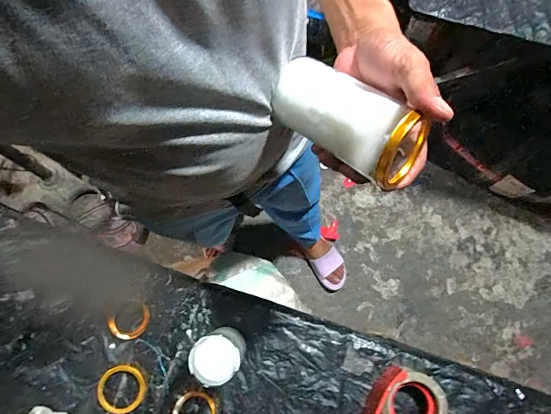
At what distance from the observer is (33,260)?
654mm

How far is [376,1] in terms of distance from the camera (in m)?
0.344

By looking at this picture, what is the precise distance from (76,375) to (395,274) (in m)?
1.034

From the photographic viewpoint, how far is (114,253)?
0.666 meters

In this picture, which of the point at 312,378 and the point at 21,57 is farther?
the point at 312,378

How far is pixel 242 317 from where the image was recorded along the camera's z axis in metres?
0.638

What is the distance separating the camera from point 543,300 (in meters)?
1.312

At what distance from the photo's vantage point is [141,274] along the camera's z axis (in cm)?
65.5

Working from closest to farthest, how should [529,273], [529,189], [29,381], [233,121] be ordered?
[233,121], [29,381], [529,189], [529,273]

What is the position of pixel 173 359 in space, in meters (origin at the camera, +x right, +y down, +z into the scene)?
(-0.168, 0.252, 0.615)

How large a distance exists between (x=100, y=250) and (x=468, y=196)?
4.331 ft

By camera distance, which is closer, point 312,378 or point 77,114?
point 77,114

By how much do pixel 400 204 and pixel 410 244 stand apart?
0.496 feet

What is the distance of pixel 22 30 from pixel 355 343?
0.599 metres

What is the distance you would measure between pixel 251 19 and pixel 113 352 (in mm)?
571

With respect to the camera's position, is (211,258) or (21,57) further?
(211,258)

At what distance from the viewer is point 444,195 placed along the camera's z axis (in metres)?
1.370

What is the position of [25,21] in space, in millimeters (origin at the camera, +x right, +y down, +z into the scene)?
(-119, -89, 177)

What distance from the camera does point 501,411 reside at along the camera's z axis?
595mm

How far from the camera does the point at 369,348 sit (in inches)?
24.36

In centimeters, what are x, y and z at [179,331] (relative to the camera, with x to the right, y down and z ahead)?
(-16.2, 21.0, 62.6)

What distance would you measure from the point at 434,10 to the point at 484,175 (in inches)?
26.99

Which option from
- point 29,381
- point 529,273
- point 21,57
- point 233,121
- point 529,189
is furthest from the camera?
point 529,273
